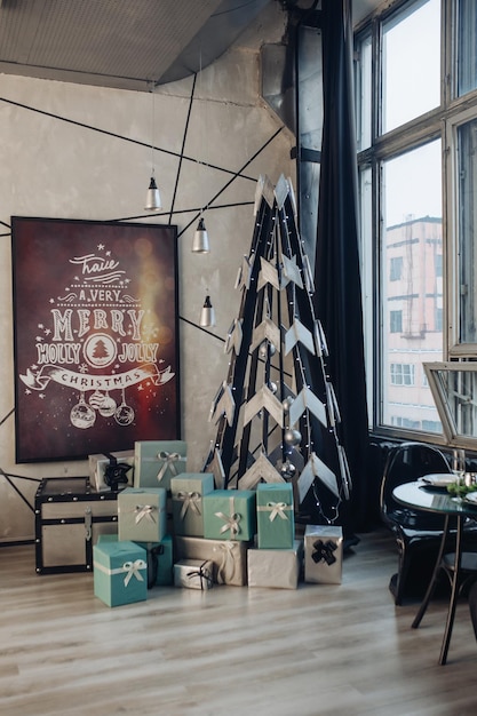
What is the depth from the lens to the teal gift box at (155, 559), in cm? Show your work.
Edges: (165, 536), (165, 586)
Real size across the view ≈ 26.8 cm
Size in the image = 586 − 536 = 50 px
Focal length ≈ 700 px
Distance from the camera = focal length × real size ÷ size in the image = 700 × 26.8 ÷ 50 = 375.2 cm
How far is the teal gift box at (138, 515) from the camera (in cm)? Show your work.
Edges: (140, 488), (140, 543)
Real size across the view ≈ 29.6 cm
Size in the image = 543 − 488 = 55 px
Distance from the camera = focal length × real size ÷ size in the image = 700 × 29.6 ÷ 55 = 376.7 cm
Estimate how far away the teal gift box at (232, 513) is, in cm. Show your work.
Edges: (202, 516), (256, 516)
Real size across the view ≈ 28.8 cm
Size in the image = 256 − 202 = 54 px
Distance from the camera = focal length × real size ÷ size in the image = 700 × 28.8 ÷ 54 = 373.3 cm
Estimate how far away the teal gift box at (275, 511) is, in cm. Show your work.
Edges: (274, 483), (276, 549)
Real size across the view ≈ 35.1 cm
Size in the image = √((276 − 274)² + (549 − 483)²) = 66 px
Distance from the camera = focal length × real size ÷ size in the image = 700 × 35.1 ÷ 66 = 372.3 cm
